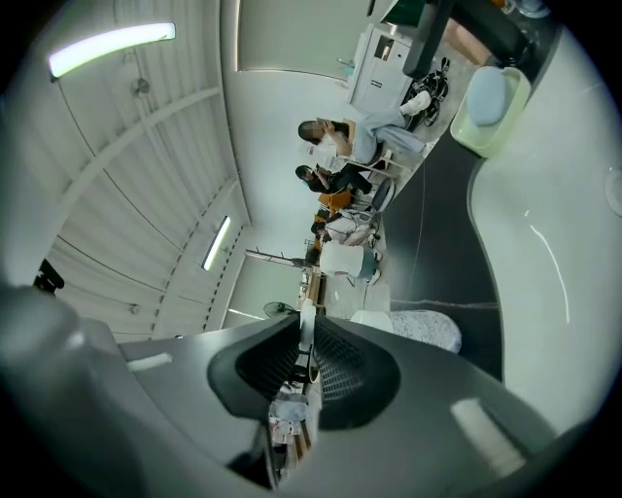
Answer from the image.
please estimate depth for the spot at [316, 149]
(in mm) About 2120 millimeters
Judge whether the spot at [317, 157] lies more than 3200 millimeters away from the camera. No
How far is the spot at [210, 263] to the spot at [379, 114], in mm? About 3087 millimeters
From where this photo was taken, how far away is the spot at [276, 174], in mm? About 2965 millimeters
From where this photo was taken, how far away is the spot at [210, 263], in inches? About 94.2 inches
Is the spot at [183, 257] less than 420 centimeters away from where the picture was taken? Yes
